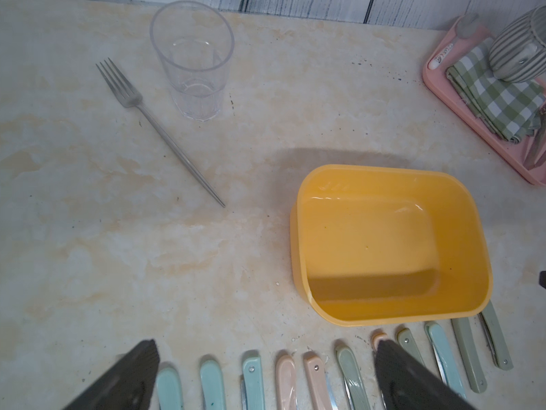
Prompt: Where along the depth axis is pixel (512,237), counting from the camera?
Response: 40.9 cm

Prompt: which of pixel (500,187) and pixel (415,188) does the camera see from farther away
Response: pixel (500,187)

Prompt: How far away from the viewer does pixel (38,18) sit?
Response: 28.7 cm

